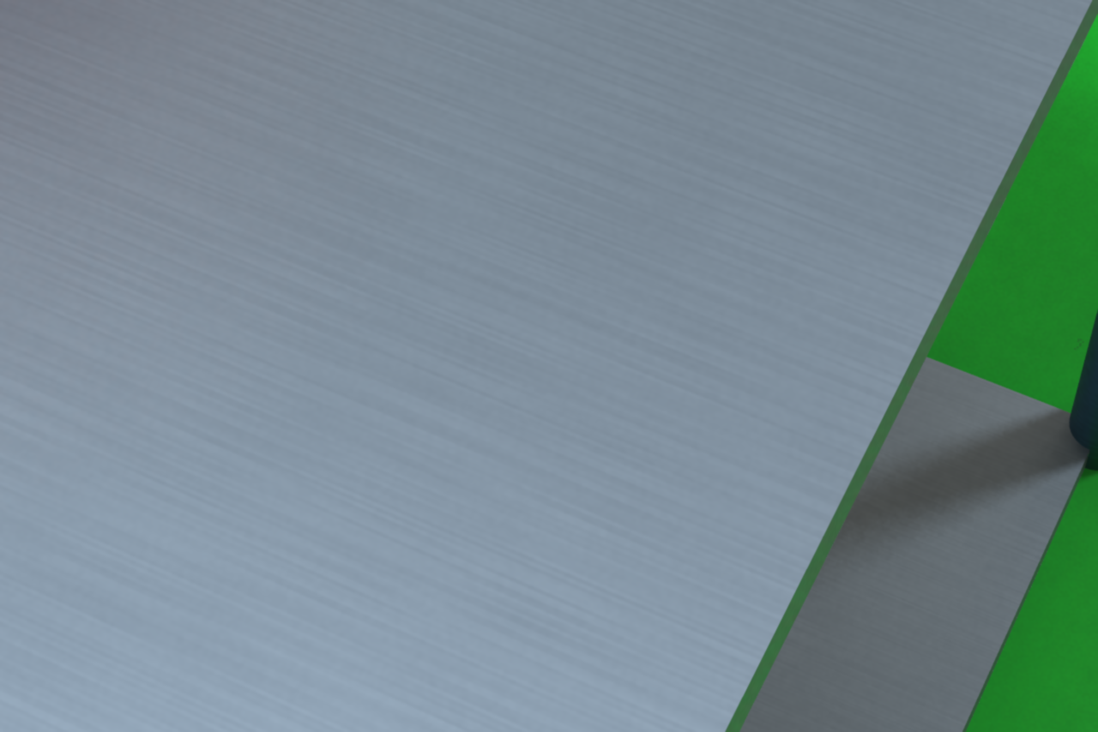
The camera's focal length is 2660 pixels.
Estimate how far from the lens the spot at 221,82 is.
[1] 14.7 centimeters [2] 27.4 centimeters
-> [2] 27.4 centimeters
Which is nearer to us in this shot, the spot at 673,712 or the spot at 853,5?
[1] the spot at 853,5 [2] the spot at 673,712
-> [2] the spot at 673,712
What is the distance between the camera and the spot at 233,675?
[1] 23.8 centimeters [2] 48.2 centimeters [3] 196.8 centimeters [4] 97.4 centimeters
-> [1] 23.8 centimeters
Which is the closer of the two, the spot at 981,433 or the spot at 700,107?
[1] the spot at 981,433 [2] the spot at 700,107
-> [2] the spot at 700,107
Tell me if the spot at 220,143 is nearer to the camera than 13 centimeters.
[1] Yes [2] No
-> [2] No
Estimate, in the real 3D scene, the distance from the spot at 700,107 to the spot at 673,712.
[1] 31.9 centimeters [2] 14.6 centimeters [3] 69.7 centimeters [4] 6.7 centimeters
-> [4] 6.7 centimeters
